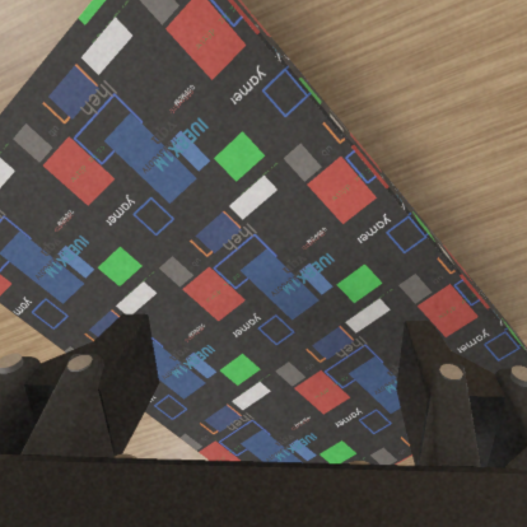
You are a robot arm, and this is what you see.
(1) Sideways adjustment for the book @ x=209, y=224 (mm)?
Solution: It comes to 26 mm left.
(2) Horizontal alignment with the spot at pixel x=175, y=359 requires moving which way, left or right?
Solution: Confirmed: left.
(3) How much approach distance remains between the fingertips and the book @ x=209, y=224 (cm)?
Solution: Roughly 3.7 cm.
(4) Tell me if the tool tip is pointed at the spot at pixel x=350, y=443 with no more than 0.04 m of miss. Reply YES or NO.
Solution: NO.
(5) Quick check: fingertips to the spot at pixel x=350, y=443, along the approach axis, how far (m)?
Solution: Close to 0.036 m.
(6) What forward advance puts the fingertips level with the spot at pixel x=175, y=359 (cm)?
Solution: 3.7 cm more.
